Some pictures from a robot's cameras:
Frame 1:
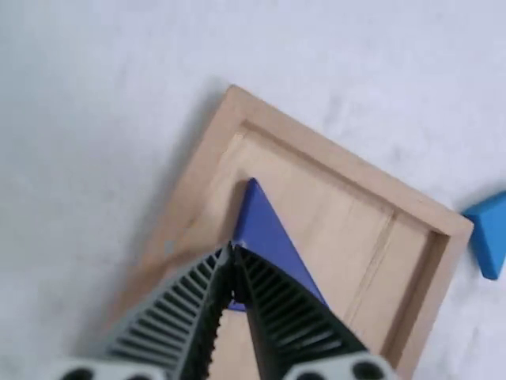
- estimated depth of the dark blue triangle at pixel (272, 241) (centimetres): 13
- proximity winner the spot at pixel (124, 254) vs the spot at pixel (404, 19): spot at pixel (124, 254)
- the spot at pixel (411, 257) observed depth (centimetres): 14
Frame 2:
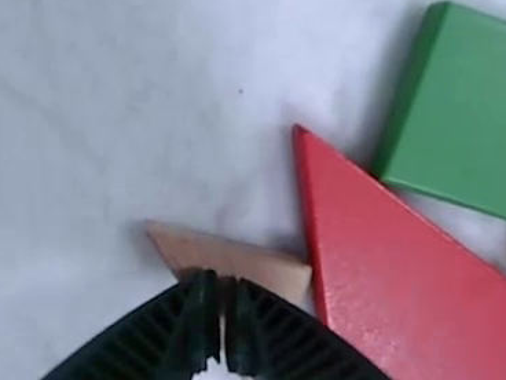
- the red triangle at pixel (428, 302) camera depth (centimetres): 13
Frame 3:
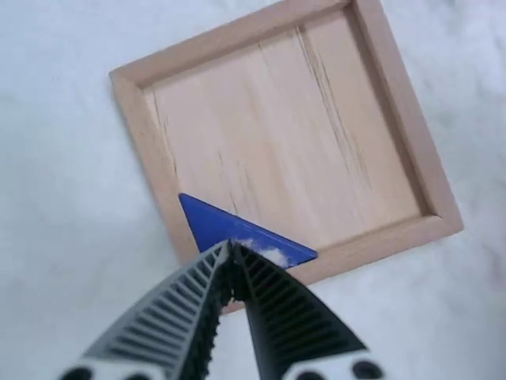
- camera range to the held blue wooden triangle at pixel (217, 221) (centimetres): 15
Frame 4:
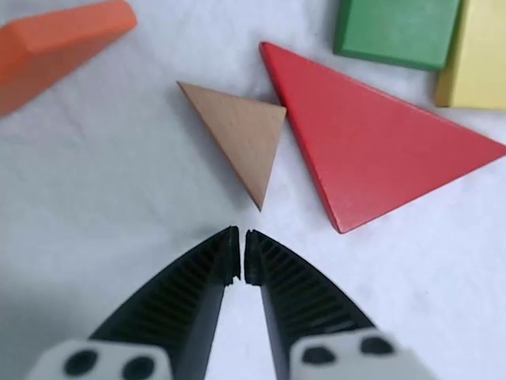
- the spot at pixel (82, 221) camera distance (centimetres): 12
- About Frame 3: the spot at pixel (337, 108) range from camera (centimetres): 15
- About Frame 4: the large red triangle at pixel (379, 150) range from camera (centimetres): 12
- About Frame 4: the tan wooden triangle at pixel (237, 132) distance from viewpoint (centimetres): 11
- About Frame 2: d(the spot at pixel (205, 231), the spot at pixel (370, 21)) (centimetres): 5
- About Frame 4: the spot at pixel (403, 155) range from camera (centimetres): 12
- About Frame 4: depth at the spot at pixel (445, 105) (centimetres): 12
